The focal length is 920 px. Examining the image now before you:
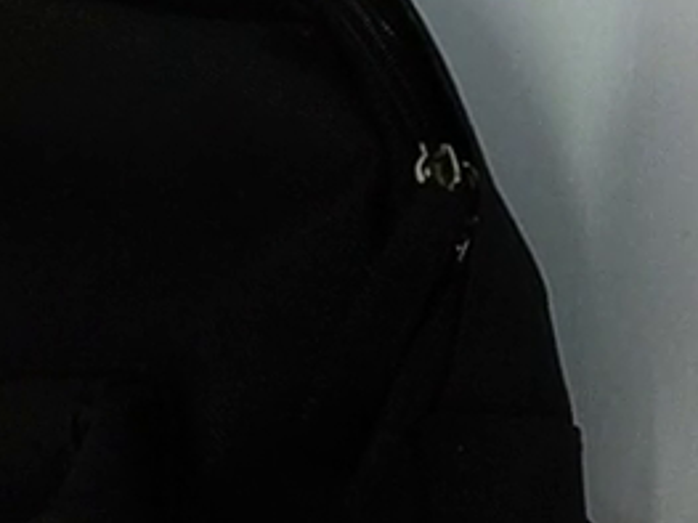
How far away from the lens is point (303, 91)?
0.596 feet

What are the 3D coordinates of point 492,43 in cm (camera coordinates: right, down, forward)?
(4.2, -6.4, 26.2)

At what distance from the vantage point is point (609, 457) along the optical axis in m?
0.222

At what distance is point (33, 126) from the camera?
220mm

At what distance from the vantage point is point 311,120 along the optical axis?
18.0 centimetres

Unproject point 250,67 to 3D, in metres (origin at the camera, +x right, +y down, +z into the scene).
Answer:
(-0.021, -0.041, 0.190)

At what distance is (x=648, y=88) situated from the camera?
0.243 m

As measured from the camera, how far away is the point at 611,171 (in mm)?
241

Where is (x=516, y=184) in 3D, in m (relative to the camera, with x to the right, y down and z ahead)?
(0.046, -0.021, 0.249)

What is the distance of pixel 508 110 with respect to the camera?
0.256 meters

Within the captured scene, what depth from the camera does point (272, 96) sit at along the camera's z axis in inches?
7.34

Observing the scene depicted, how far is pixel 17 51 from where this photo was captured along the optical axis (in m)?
0.221
